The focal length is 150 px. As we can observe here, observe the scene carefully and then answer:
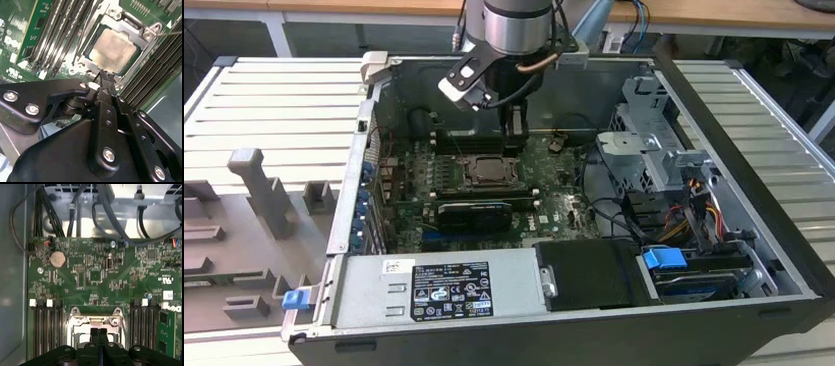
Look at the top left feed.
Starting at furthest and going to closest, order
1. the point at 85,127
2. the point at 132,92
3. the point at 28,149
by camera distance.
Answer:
1. the point at 132,92
2. the point at 85,127
3. the point at 28,149

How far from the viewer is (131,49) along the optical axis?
167 mm

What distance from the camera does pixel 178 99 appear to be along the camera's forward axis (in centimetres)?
17.4

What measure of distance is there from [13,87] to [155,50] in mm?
156

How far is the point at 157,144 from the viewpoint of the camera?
10.0 centimetres

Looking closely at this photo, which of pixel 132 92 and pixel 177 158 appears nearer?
pixel 177 158

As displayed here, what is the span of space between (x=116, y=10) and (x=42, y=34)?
0.082 m

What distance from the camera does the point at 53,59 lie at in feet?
0.591

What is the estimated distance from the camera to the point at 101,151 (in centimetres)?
6.1

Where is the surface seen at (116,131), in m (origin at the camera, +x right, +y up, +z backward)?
(0.013, -0.021, -0.079)

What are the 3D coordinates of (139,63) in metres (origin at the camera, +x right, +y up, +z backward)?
(0.059, 0.033, -0.181)

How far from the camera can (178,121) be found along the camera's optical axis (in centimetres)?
16.2

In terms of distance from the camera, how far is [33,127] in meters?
0.068

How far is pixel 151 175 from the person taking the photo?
2.43 inches

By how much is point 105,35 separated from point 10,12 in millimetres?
102

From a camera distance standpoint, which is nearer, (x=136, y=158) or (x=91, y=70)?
(x=136, y=158)

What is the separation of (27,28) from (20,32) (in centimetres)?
4.2

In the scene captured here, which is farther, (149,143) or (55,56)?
(55,56)

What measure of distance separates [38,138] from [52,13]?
0.131m

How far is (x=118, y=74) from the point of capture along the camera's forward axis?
187mm

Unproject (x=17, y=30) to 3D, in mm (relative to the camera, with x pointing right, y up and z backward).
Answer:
(-81, 67, -166)

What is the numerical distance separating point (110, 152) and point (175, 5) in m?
0.160

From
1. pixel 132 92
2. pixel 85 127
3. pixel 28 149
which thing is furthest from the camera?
pixel 132 92
